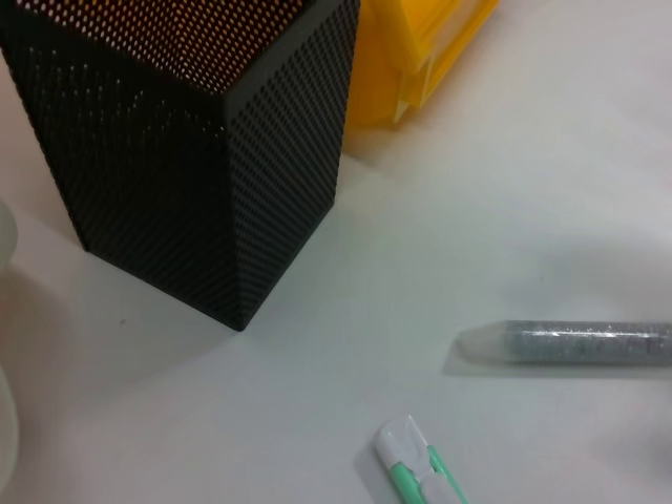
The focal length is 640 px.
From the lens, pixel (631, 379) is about 0.23m away.
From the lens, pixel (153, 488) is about 0.19m away.
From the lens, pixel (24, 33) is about 0.15m away.
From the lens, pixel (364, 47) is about 0.23m away.
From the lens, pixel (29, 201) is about 0.25m away.
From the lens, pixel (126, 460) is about 0.20m away.
